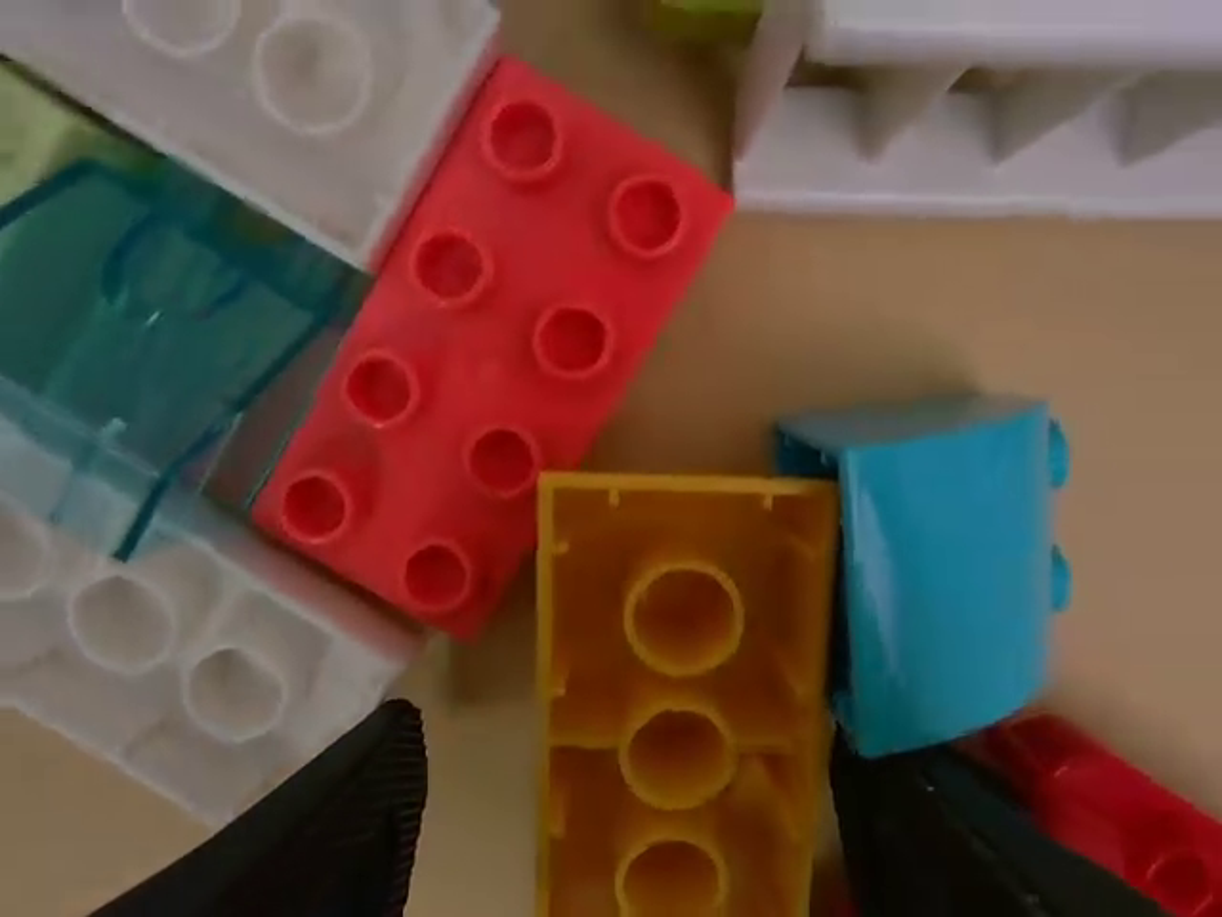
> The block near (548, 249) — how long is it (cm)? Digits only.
6.1
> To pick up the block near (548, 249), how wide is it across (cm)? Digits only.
3.0
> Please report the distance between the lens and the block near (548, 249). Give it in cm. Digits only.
8.5
